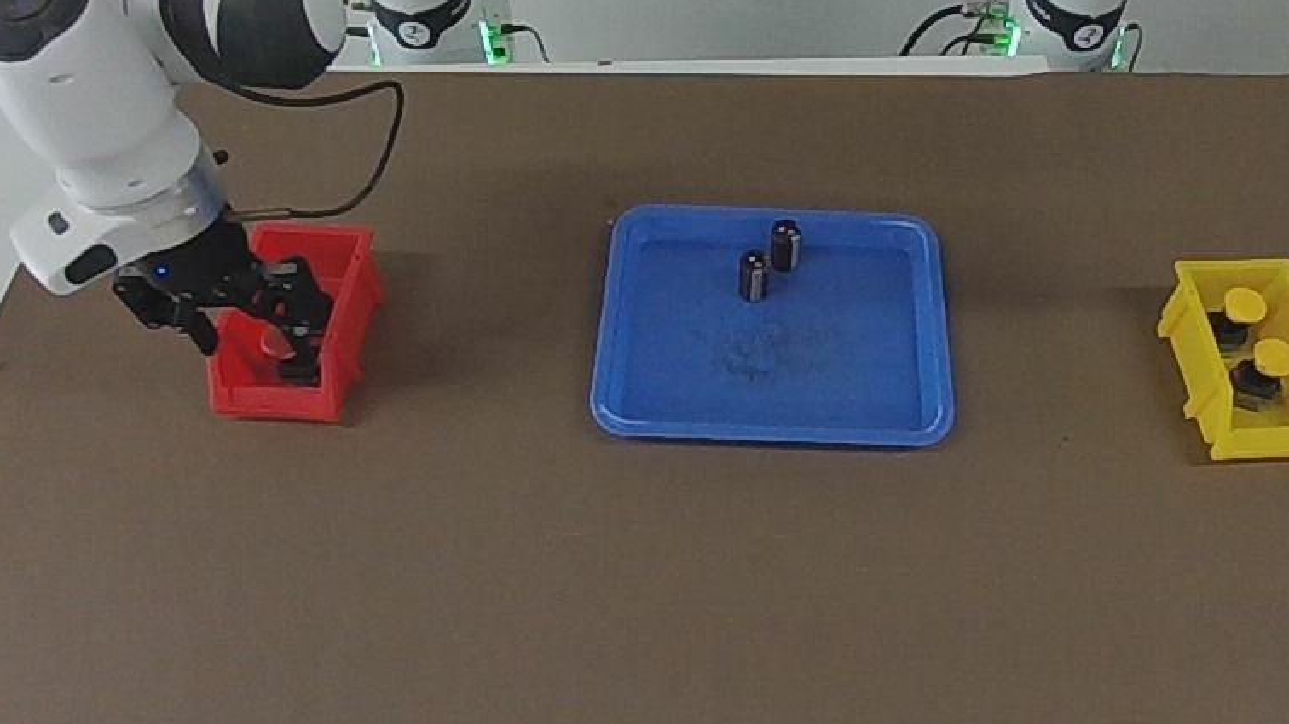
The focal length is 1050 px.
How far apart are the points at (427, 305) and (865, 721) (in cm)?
56.8
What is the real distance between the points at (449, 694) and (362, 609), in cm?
10.8
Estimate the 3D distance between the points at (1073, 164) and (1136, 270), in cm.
15.1
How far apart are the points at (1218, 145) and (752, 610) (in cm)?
74.9
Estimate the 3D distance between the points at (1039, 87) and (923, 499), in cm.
55.3
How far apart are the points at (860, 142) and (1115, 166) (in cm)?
28.6
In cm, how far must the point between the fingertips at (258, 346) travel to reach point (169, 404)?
18.7
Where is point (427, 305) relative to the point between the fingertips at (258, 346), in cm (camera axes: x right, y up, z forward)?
8.2, 2.8, 18.6
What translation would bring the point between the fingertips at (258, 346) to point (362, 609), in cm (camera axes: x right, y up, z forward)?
8.0, -22.0, 1.4
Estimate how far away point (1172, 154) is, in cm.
117.7
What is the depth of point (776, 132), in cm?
119.4
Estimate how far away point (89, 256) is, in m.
0.665
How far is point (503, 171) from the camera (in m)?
1.149
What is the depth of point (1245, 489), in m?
0.943
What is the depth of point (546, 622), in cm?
86.7
